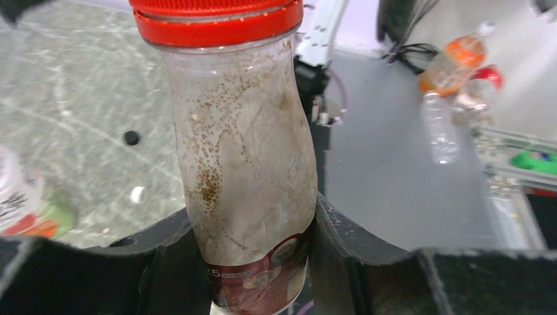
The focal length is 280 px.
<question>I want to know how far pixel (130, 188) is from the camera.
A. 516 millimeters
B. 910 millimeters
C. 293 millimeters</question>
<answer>A</answer>
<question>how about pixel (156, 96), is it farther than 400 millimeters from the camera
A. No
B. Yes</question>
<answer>B</answer>
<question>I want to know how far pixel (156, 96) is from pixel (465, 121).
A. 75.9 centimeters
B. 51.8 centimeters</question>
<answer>A</answer>
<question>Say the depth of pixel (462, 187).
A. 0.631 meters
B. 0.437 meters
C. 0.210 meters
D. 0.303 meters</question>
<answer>A</answer>
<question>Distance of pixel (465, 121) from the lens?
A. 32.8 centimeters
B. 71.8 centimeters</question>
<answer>B</answer>
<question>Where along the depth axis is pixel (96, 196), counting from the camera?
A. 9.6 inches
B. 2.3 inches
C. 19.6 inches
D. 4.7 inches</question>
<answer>C</answer>
